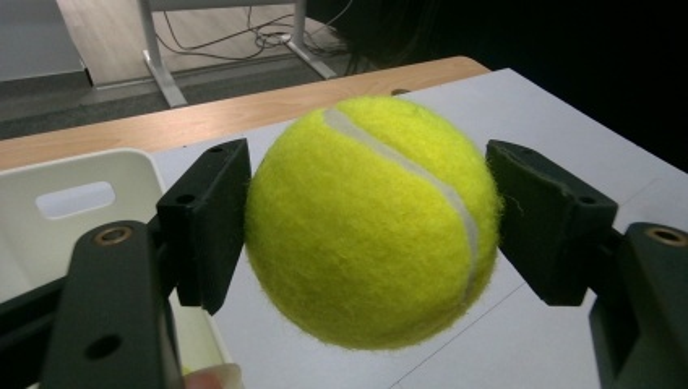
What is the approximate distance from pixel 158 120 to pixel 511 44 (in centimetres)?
126.9

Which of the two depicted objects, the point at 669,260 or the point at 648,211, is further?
the point at 648,211

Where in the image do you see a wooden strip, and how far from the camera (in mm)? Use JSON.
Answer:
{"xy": [202, 114], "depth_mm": 455}

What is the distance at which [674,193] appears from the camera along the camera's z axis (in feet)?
1.555

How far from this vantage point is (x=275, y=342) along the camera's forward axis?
0.249 metres

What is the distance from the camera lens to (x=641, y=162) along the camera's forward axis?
1.703ft

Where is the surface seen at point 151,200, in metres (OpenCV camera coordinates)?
(-0.134, 0.004, 0.244)

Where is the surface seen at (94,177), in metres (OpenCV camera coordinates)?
(-0.161, -0.011, 0.226)

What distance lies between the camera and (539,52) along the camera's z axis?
3.806 ft

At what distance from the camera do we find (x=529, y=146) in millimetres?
495

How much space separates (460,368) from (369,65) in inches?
82.21

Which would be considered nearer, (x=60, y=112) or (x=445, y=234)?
(x=445, y=234)

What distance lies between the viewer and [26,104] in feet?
4.634

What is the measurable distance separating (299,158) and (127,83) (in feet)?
6.315

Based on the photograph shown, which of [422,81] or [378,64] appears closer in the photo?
[422,81]

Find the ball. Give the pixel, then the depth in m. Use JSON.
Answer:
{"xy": [374, 219], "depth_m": 0.077}

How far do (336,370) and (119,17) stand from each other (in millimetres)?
2586

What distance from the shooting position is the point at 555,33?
3.610ft

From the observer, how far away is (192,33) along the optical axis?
2.138 m
